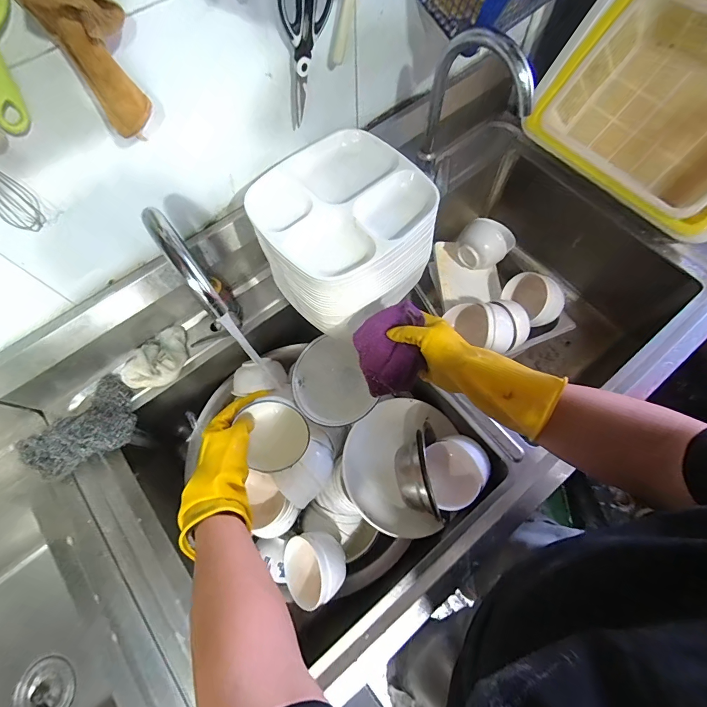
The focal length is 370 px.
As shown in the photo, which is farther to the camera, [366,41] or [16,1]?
[366,41]

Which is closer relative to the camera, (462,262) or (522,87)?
(522,87)

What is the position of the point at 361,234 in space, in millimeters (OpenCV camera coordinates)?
(12, -173, 532)

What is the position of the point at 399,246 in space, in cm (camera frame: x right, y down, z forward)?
(6.9, -16.1, 54.9)

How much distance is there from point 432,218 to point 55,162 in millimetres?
499

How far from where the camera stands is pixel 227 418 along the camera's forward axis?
20.73 inches

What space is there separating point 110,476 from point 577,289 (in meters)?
1.092

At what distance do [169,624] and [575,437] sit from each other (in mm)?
612

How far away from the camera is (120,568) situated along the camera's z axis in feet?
1.835

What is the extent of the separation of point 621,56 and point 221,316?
2.832 ft

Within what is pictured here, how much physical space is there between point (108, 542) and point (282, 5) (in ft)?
2.644

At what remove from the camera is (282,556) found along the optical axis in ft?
2.167

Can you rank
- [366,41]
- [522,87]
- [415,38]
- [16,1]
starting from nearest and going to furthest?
[16,1]
[522,87]
[366,41]
[415,38]

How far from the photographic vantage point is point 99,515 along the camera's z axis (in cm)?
59.0

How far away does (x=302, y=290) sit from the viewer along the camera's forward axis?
0.566 m

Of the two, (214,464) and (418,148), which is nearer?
(214,464)

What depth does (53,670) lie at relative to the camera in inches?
28.00

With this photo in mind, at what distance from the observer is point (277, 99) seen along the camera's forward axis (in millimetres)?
565

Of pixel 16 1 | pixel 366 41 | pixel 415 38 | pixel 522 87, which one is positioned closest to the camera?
pixel 16 1

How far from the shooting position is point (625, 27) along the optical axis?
0.648 metres

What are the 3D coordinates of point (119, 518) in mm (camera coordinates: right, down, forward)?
(-377, 265, 590)

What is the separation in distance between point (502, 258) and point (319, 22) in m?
0.577

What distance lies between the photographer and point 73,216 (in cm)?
50.0
